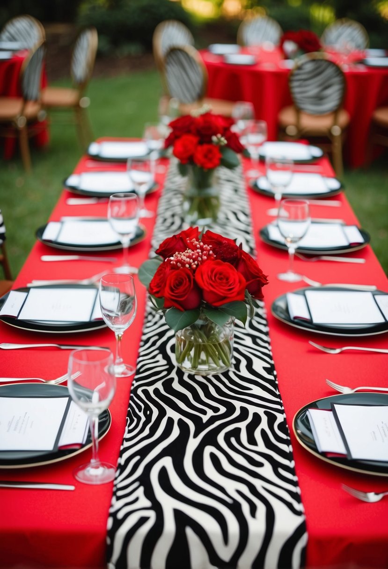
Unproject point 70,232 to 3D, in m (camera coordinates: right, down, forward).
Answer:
(-0.40, -0.17, 1.91)

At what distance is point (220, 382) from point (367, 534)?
0.43 meters

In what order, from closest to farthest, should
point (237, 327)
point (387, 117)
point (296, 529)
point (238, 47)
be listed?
point (296, 529) < point (237, 327) < point (387, 117) < point (238, 47)

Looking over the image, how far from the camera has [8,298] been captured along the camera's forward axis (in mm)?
1496

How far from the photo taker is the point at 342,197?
7.64ft

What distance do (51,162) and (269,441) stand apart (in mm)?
4798

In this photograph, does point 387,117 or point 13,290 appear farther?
point 387,117

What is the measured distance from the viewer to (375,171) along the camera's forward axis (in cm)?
528

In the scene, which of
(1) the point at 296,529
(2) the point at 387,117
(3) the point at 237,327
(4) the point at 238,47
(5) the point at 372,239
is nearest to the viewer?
(1) the point at 296,529

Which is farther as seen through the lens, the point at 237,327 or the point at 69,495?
the point at 237,327

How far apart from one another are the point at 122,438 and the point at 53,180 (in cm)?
422

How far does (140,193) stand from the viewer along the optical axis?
6.98 feet

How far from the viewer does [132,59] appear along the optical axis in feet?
31.4

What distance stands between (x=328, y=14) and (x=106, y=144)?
9.48 m

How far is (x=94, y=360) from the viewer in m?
0.92

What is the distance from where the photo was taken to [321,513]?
2.98ft

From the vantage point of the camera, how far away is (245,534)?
88cm

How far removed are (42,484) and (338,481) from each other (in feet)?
1.58

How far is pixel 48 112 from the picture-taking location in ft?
21.1

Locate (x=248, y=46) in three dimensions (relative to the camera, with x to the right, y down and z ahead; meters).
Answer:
(0.62, -2.70, 6.70)

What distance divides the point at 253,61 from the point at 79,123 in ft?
5.37

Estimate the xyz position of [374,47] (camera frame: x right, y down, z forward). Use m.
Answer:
(2.84, -3.72, 9.32)

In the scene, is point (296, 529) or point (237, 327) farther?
point (237, 327)
